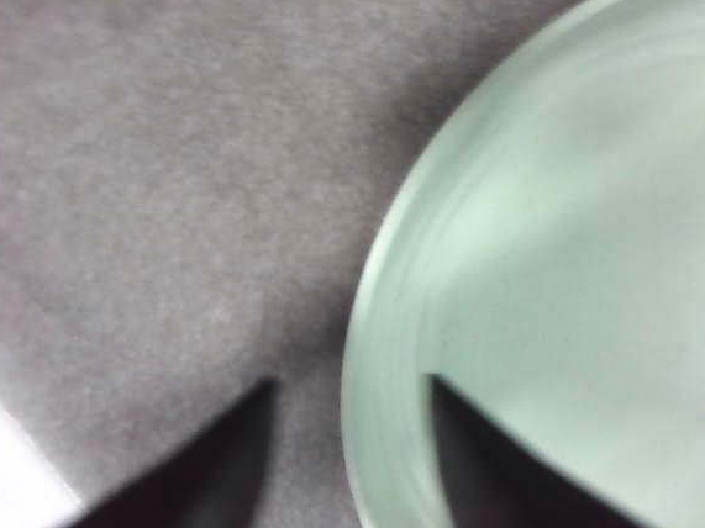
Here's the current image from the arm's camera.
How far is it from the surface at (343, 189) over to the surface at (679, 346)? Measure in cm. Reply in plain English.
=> Around 10.4 cm.
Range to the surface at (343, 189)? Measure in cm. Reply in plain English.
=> Around 14.2 cm.
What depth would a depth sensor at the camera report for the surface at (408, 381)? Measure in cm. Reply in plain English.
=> Looks like 14.9 cm.
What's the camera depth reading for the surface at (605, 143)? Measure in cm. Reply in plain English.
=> It's roughly 14.1 cm from the lens.
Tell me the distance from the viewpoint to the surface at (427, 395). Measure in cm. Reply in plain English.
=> I'd say 15.0 cm.
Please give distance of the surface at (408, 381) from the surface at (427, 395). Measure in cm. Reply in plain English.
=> That's roughly 0.7 cm.
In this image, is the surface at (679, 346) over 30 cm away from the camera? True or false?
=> False
